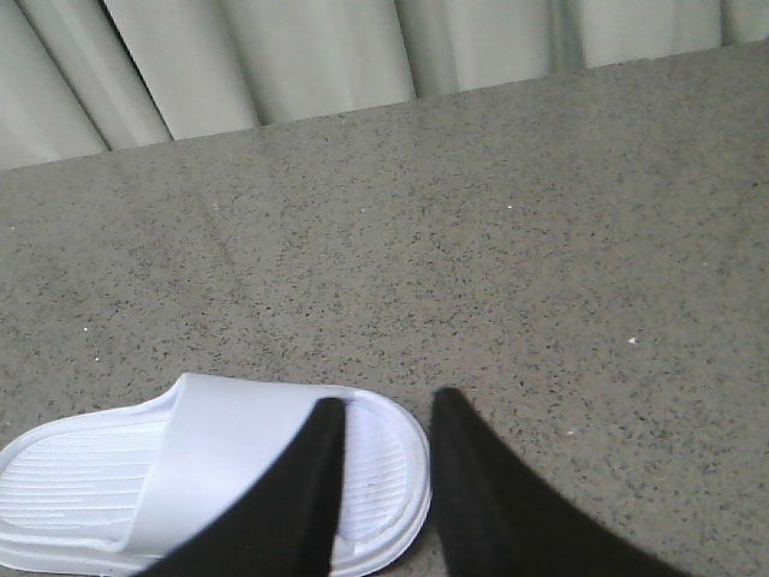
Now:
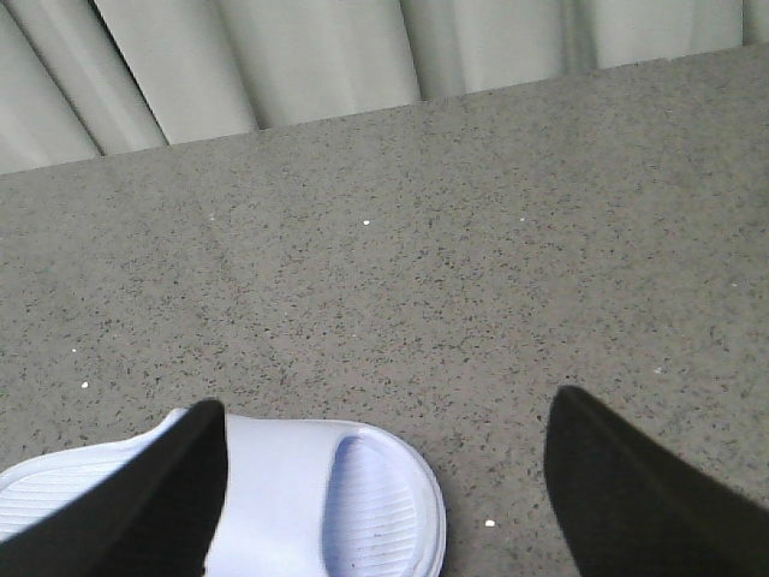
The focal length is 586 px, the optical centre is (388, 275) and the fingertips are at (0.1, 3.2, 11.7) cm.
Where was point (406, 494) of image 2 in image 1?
[397, 448]
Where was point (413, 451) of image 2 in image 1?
[406, 412]
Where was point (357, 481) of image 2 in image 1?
[353, 438]
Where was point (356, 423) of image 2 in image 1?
[352, 388]
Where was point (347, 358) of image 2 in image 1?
[344, 333]
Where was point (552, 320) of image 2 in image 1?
[535, 297]
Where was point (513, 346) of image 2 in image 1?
[499, 321]
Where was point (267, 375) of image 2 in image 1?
[269, 349]
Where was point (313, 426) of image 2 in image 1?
[312, 388]
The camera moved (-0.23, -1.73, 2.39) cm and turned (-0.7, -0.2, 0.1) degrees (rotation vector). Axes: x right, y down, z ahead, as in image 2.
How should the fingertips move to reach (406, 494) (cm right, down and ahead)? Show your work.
Match in image 1: (397, 448)
Lens distortion: small
With the camera's turn undone = (397, 448) rotated by (0.7, 0.2, -0.1) degrees = (399, 440)
Disparity in y = 440 - 494 = -54 px
Pixels from centre = 440 - 275 = 165 px
Depth = (focal length * move down - pixels from centre * move ahead) / disparity = (586 * (-1.73) - 165 * 2.39) / (-54) = (-1013.78 - 394.35) / (-54) = -1408.13 / (-54) = 26.1 cm
Right of the camera = (x - centre x) * depth / focal length = (406 - 388) * 26.1 / 586 = 0.8 cm
Down from the camera = (y - centre y) * depth / focal length = (494 - 275) * 26.1 / 586 = 9.8 cm
From the fingertips = (right, down, depth) - fingertips = (0.8, 9.8, 26.1) - (0.1, 3.2, 11.7) = (0.7, 6.6, 14.4) cm
Between the fingers? no
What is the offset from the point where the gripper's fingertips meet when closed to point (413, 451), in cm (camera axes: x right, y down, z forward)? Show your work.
Match in image 1: (406, 412)
Lens distortion: small
With the camera's turn undone = (406, 412) rotated by (0.7, 0.2, -0.1) degrees = (408, 404)
Disparity in y = 404 - 451 = -47 px
Pixels from centre = 404 - 275 = 129 px
Depth = (focal length * move down - pixels from centre * move ahead) / disparity = (586 * (-1.73) - 129 * 2.39) / (-47) = (-1013.78 - 308.31) / (-47) = -1322.09 / (-47) = 28.1 cm
Right of the camera = (x - centre x) * depth / focal length = (413 - 388) * 28.1 / 586 = 1.2 cm
Down from the camera = (y - centre y) * depth / focal length = (451 - 275) * 28.1 / 586 = 8.4 cm
From the fingertips = (right, down, depth) - fingertips = (1.2, 8.4, 28.1) - (0.1, 3.2, 11.7) = (1.1, 5.2, 16.4) cm
Between the fingers? no
